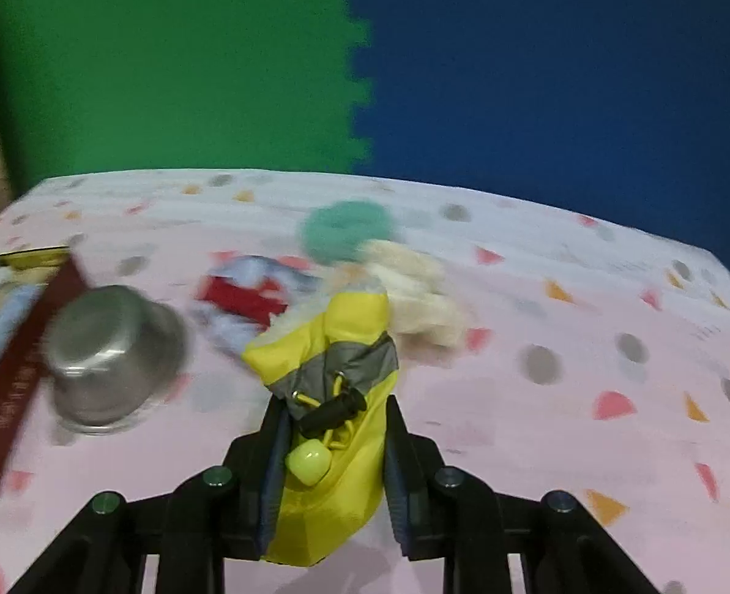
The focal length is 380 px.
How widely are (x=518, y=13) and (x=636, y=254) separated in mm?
295

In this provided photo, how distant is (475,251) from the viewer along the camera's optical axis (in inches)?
13.42

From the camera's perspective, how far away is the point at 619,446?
195 millimetres

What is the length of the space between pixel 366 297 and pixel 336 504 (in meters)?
0.061

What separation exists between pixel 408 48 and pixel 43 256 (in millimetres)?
438

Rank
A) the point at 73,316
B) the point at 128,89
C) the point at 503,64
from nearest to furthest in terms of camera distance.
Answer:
the point at 73,316 < the point at 503,64 < the point at 128,89

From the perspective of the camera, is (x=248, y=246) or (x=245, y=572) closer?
(x=245, y=572)

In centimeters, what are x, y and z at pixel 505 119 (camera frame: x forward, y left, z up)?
(36.9, -16.2, 19.9)

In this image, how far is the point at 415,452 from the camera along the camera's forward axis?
0.297 ft

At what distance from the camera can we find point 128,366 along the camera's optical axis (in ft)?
0.664

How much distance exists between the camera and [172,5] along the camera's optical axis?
0.330 meters

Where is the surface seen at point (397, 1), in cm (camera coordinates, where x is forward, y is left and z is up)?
(30.6, -4.3, 31.2)

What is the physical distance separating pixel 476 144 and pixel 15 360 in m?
0.498

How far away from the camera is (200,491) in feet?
0.217

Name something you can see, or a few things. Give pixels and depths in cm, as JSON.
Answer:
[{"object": "red-and-white cloth", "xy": [241, 298], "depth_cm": 24.9}, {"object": "teal scrunchie", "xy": [348, 231], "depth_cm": 32.1}, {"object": "steel bowl", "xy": [112, 353], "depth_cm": 19.6}, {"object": "yellow drawstring pouch", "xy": [333, 408], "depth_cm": 9.7}, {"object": "cream scrunchie", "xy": [418, 292], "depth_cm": 22.6}]

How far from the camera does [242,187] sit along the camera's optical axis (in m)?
0.426

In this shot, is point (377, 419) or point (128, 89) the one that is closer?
point (377, 419)

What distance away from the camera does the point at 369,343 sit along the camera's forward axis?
10.8 centimetres
